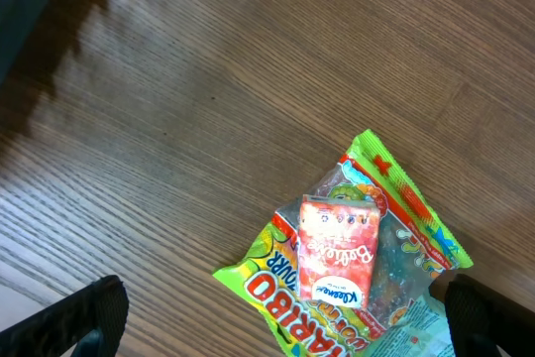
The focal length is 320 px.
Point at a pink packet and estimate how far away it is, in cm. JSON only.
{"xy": [337, 247], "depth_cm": 21.0}
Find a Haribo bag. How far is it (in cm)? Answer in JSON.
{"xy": [267, 292], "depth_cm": 24.2}
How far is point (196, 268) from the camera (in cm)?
26.3
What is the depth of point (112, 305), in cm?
8.9
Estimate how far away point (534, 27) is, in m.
0.254
